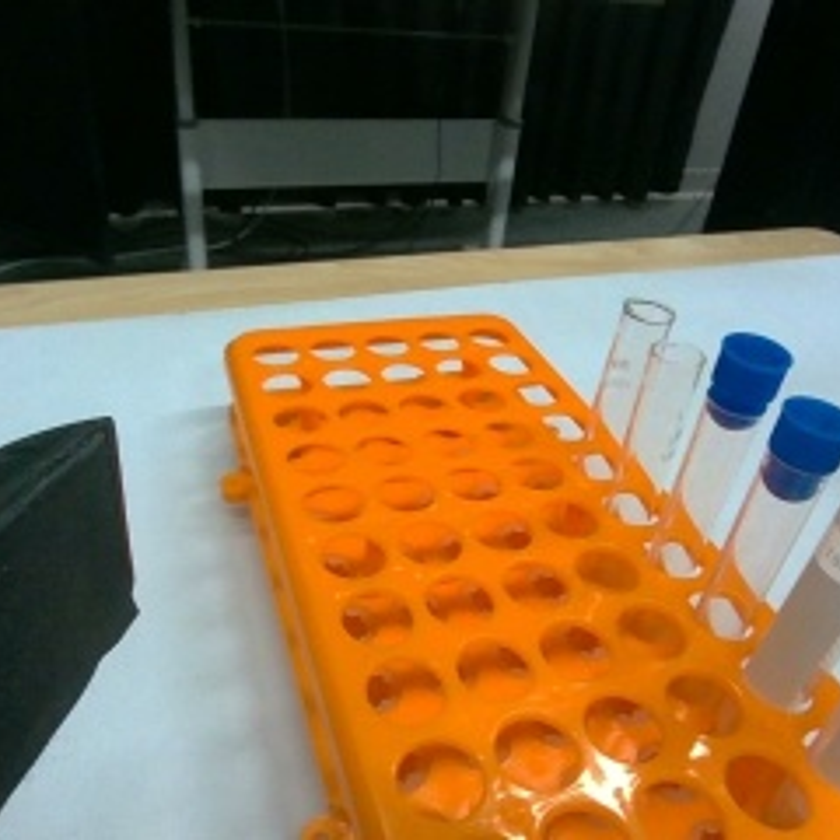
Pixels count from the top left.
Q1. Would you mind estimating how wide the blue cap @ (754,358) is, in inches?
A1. 0.6

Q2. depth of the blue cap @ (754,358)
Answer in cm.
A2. 17.7

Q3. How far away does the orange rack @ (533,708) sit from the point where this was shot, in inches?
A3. 6.8

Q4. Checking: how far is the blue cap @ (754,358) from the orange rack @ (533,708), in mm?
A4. 96

